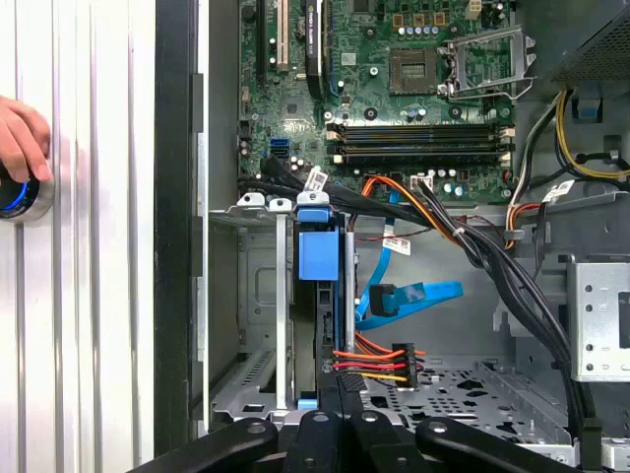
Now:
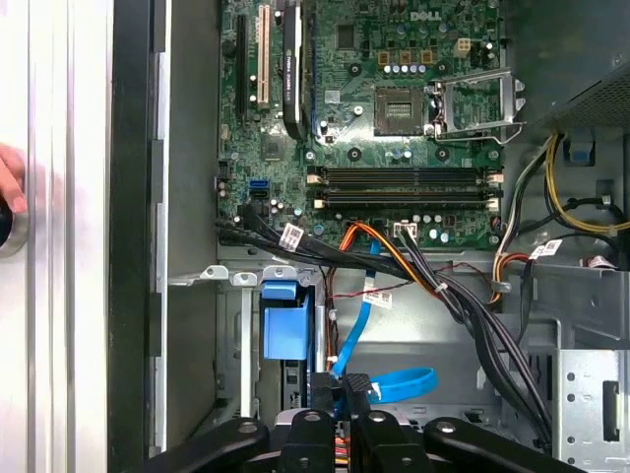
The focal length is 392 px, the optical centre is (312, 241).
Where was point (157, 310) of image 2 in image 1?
[198, 233]
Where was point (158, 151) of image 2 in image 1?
[199, 83]
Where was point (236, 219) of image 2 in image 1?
[258, 176]
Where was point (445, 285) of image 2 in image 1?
[462, 229]
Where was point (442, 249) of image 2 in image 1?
[456, 204]
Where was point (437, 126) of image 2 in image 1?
[450, 85]
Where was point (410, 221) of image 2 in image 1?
[426, 174]
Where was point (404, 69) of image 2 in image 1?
[417, 31]
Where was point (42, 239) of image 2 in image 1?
[67, 204]
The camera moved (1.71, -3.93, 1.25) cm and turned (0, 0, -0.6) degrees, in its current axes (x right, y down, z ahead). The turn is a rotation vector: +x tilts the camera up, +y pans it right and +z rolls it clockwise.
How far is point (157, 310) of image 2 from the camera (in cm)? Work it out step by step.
Same point in image 1: (198, 233)
Lens distortion: small
Without the rotation = (198, 233) rotated by (0, 0, 0.6) degrees = (198, 232)
Parallax in y = 232 - 310 = -78 px
Pixels from centre = 232 - 241 = -9 px
Depth = (focal length × move down - pixels from centre × move ahead) / parallax = (392 × (-3.93) - (-9) × 1.25) / (-78) = (-1540.56 - (-11.25)) / (-78) = -1529.31 / (-78) = 19.6 cm
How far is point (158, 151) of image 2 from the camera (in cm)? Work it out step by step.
Same point in image 1: (199, 83)
Lens distortion: small
Without the rotation = (199, 83) rotated by (0, 0, 0.6) degrees = (201, 82)
Parallax in y = 82 - 151 = -69 px
Pixels from centre = 82 - 241 = -159 px
Depth = (focal length × move down - pixels from centre × move ahead) / parallax = (392 × (-3.93) - (-159) × 1.25) / (-69) = (-1540.56 - (-198.75)) / (-69) = -1341.81 / (-69) = 19.4 cm
